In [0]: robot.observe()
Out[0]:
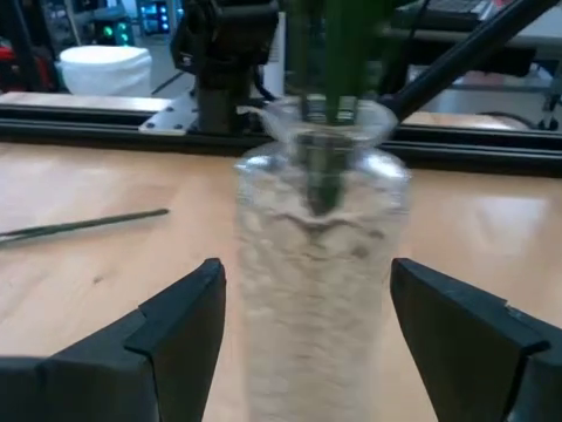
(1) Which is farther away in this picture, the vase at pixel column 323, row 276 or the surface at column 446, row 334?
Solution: I think the vase at pixel column 323, row 276.
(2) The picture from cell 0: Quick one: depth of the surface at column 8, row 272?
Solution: Close to 0.24 m.
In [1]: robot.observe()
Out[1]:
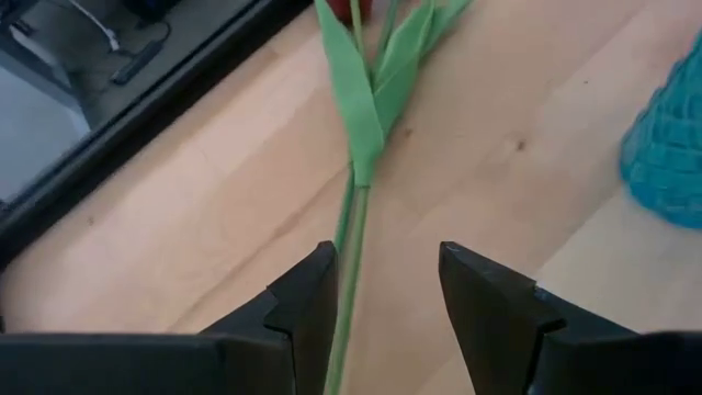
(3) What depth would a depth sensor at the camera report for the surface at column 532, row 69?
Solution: About 0.17 m.
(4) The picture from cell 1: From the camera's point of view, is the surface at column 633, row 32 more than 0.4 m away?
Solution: no
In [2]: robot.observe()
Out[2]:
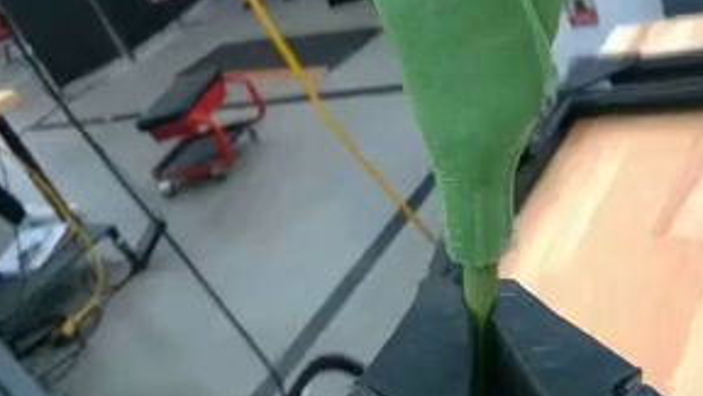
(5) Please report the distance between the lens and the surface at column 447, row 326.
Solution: I'd estimate 0.09 m.
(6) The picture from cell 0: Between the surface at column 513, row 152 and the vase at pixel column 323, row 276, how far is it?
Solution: Estimated: 0.34 m.
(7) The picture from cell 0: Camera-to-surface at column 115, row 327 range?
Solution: The depth is 0.07 m.
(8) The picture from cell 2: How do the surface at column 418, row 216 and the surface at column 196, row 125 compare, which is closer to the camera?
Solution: The surface at column 418, row 216 is nearer the lens.
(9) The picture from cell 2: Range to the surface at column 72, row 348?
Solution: Looks like 2.56 m.
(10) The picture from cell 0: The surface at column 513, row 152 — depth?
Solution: The camera is 0.37 m from the surface at column 513, row 152.
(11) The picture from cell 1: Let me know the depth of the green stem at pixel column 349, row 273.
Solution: Its depth is about 0.15 m.
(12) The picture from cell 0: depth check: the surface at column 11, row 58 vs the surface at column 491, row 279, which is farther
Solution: The surface at column 11, row 58 is further.
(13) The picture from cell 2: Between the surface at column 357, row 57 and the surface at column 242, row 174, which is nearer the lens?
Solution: I'd say the surface at column 242, row 174.
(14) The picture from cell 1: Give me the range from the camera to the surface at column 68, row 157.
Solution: Close to 0.21 m.
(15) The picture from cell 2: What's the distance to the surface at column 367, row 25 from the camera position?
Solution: Roughly 4.04 m.
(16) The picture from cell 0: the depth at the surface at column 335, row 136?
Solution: Somewhere near 0.10 m.
